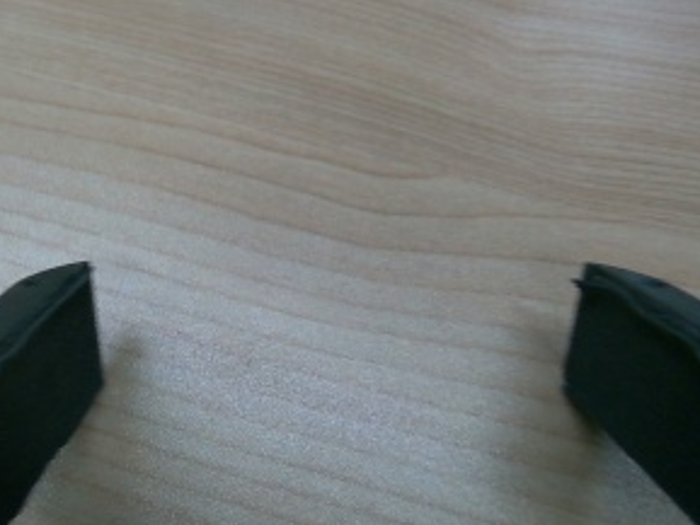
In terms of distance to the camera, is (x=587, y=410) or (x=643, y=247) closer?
(x=587, y=410)

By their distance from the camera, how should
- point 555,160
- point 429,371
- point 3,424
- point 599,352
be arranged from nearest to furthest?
point 3,424, point 599,352, point 429,371, point 555,160

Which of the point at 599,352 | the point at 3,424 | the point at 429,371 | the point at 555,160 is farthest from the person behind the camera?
the point at 555,160

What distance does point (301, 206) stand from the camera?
4.57 inches

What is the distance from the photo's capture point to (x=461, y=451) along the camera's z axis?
0.098 m

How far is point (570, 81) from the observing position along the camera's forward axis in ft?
0.454

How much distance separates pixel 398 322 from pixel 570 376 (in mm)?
32

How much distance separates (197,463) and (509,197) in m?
0.086

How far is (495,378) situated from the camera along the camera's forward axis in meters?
0.105

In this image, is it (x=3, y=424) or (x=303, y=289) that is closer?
(x=3, y=424)

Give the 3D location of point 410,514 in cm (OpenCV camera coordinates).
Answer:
(1.0, 4.3, 9.3)

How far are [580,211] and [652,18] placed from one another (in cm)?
6.9

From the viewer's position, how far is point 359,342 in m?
0.105

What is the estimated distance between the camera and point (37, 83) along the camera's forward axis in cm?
12.3

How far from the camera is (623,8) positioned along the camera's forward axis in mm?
152

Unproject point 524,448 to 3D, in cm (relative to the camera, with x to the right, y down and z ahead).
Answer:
(3.1, 3.4, 10.0)

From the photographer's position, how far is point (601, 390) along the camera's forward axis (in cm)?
8.2

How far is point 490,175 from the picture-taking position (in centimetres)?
12.4

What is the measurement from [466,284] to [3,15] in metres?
0.140

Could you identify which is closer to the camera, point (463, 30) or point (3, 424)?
point (3, 424)

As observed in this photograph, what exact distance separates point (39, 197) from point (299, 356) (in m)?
0.068

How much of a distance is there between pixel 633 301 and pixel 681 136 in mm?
80

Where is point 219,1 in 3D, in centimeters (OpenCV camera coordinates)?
(-3.6, -7.2, 14.0)
